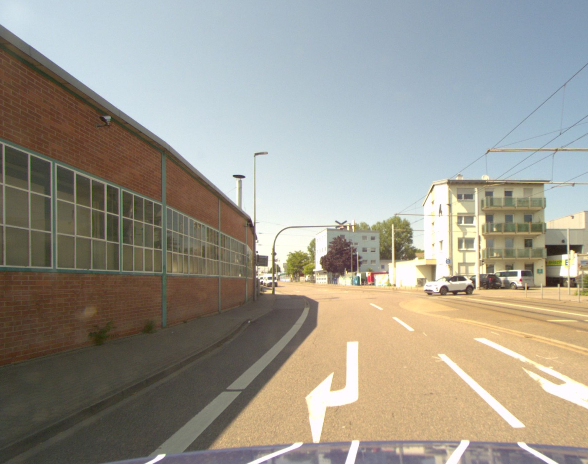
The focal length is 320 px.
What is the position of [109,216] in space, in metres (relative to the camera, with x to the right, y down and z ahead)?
(-4.04, -0.26, 8.45)

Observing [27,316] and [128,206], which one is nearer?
[27,316]

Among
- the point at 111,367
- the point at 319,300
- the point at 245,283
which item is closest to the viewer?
the point at 111,367

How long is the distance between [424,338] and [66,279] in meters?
7.93

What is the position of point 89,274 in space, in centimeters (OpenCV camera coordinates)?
(-457, 107, 848)

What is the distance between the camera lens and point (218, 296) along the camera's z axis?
1465cm

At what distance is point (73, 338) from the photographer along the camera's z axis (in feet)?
23.1

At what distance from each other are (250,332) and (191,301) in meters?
2.54

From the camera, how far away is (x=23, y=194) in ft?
21.4

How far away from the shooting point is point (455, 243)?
108 feet

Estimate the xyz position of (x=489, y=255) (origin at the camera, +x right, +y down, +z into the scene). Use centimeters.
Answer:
(2084, 232, 3112)

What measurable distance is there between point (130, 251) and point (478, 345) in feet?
28.4

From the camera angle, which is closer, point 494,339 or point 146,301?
point 494,339

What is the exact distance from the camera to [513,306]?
13.6m

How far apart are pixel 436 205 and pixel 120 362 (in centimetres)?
3846

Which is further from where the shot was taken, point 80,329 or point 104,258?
point 104,258

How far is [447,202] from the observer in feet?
112

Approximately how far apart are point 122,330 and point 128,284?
1092 mm

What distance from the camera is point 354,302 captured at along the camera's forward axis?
20.0 m

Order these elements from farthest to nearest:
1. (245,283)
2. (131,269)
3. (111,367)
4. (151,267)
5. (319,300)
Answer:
1. (319,300)
2. (245,283)
3. (151,267)
4. (131,269)
5. (111,367)

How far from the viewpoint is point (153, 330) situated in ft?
30.3

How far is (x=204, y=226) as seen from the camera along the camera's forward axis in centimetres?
1343

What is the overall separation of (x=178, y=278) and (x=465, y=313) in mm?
10783
